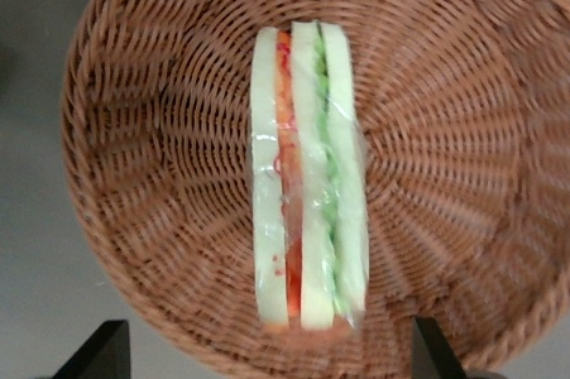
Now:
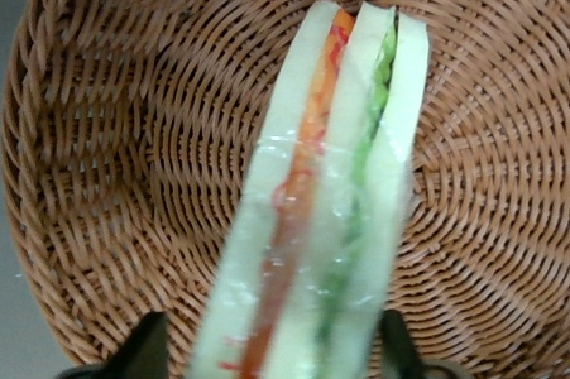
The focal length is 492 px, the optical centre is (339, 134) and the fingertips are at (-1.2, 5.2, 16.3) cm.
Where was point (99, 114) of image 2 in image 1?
[128, 147]
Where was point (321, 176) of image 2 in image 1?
[300, 144]
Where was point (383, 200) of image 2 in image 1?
[344, 147]
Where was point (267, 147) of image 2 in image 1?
[258, 136]
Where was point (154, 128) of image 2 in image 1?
[171, 148]
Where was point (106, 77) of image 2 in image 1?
[127, 119]
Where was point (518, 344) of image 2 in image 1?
[482, 249]
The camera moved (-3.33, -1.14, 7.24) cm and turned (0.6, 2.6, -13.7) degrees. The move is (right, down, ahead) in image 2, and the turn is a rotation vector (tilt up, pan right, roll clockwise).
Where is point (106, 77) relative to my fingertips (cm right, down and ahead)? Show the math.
Match in image 1: (127, 119)
Lens distortion: small
With the camera's turn undone = (127, 119) rotated by (-0.6, -2.6, 13.7) degrees = (110, 70)
Disparity in y = 70 - 77 = -7 px, too small to triangulate
Depth by eye ≈ 20.7 cm
Right of the camera = (x - centre x) * depth / focal length = (106 - 339) * 20.7 / 492 = -9.8 cm
Down from the camera = (y - centre y) * depth / focal length = (77 - 134) * 20.7 / 492 = -2.4 cm
From the fingertips = (right, down, depth) - fingertips = (-9.8, -2.4, 20.7) - (-1.2, 5.2, 16.3) = (-8.6, -7.6, 4.4) cm
Would the fingertips close on that exact spot? no
